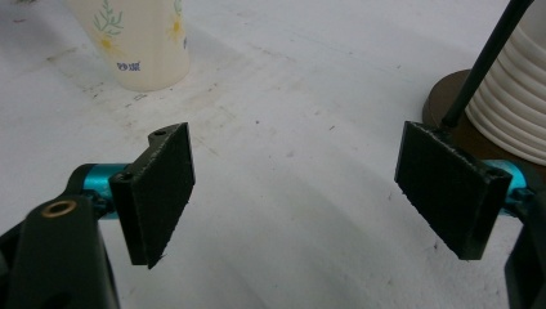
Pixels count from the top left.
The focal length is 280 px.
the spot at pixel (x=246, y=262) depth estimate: 11.6 centimeters
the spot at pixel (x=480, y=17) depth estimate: 26.0 centimeters
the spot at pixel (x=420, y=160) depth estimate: 9.3 centimeters
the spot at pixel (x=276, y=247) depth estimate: 12.0 centimeters
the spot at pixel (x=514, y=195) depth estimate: 7.1 centimeters
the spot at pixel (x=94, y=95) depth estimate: 18.7 centimeters
